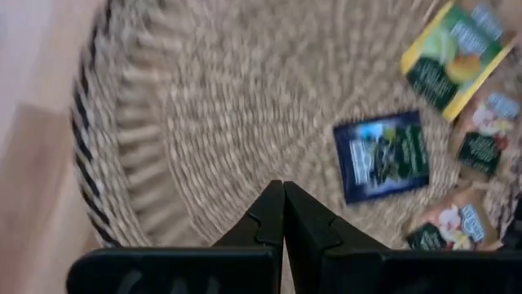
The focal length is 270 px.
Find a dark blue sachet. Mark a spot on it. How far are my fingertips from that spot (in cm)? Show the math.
Where the fingertips would meet: pixel (287, 195), depth ~ 11.0 cm
Dark blue sachet: pixel (383, 155), depth ~ 21.4 cm
Forward = object depth - fingertip depth = 21.4 - 11.0 = 10.4 cm
Right of the fingertips ~ 8.8 cm
Down from the fingertips ~ -1.4 cm
Straight-line distance = sqrt(forward**2 + right**2 + down**2) = sqrt(10.4**2 + 8.8**2 + (-1.4)**2) = 13.7 cm
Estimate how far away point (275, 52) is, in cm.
20.5
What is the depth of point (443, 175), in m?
0.230
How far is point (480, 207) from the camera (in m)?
0.236
